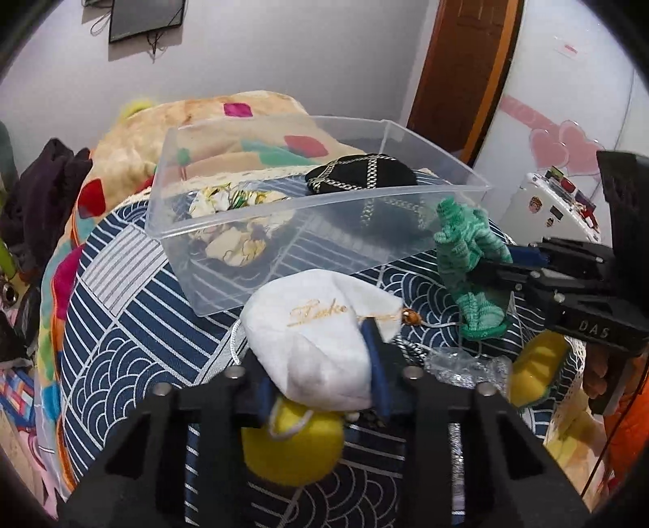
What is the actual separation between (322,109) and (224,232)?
1.827 meters

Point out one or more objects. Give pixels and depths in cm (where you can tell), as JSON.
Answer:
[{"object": "yellow-white cloth", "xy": [227, 202], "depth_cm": 18.5}, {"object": "white drawstring pouch", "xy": [316, 332], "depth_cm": 9.6}, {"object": "black cap", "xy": [360, 173], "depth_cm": 21.7}, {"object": "folded blanket", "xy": [170, 121], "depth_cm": 48.0}, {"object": "clear plastic bin", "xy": [227, 227]}]

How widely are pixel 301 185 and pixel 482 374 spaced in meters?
0.238

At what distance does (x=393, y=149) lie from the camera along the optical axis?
10.92 inches

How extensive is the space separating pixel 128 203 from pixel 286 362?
25.9 centimetres

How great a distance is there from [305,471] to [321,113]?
191.5cm

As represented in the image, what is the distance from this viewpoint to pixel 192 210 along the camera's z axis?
17.2 centimetres

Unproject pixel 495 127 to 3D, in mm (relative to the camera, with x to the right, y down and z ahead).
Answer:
(863, -680, 901)

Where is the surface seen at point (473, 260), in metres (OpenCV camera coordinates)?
(0.096, -0.002, 0.142)

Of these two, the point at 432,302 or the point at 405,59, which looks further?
the point at 405,59

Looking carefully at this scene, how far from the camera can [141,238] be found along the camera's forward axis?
171 mm

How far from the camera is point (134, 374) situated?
10.2 centimetres

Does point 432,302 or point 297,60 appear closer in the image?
point 432,302

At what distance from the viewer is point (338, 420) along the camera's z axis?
8.7cm

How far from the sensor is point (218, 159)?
221 mm

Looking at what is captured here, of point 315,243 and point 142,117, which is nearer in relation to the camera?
point 315,243

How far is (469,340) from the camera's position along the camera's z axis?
0.157 metres

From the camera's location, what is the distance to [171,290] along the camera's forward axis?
0.145 metres
